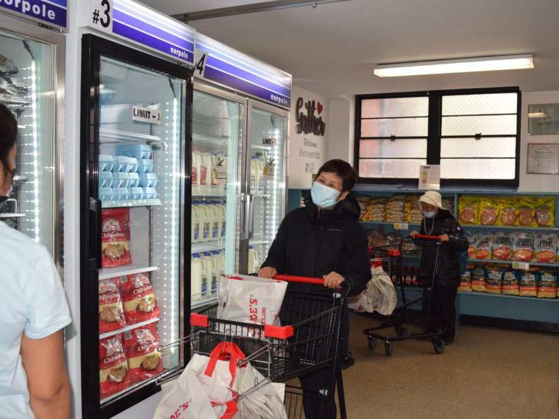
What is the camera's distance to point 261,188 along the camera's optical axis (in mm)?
5174

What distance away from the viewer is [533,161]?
7.90 m

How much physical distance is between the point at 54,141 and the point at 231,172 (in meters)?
1.93

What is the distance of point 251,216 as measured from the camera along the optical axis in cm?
463

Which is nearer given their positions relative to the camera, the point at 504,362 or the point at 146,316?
the point at 146,316

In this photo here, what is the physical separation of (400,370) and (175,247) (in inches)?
108

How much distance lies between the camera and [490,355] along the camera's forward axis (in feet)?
18.6

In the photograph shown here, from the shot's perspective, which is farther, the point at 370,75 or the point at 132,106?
the point at 370,75

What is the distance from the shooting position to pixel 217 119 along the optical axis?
4.51 m

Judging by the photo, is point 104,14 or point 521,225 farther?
point 521,225

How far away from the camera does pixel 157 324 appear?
148 inches

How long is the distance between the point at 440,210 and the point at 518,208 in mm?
1355

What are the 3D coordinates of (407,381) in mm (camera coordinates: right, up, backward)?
(1149, -1555, -4815)

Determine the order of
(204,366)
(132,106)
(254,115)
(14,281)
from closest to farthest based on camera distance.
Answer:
(14,281) < (204,366) < (132,106) < (254,115)

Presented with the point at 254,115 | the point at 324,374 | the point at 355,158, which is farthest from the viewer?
the point at 355,158

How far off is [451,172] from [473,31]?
11.7 feet

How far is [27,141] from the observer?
2.70 m

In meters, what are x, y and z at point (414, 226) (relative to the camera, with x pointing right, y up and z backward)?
(1.91, -0.24, -7.53)

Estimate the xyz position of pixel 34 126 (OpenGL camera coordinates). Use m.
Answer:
(-1.22, 0.42, -2.72)

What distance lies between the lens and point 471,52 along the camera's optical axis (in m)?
6.00

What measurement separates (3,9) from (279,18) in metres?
2.93

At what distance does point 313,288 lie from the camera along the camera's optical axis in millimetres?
2863

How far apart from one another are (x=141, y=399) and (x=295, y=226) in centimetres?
140
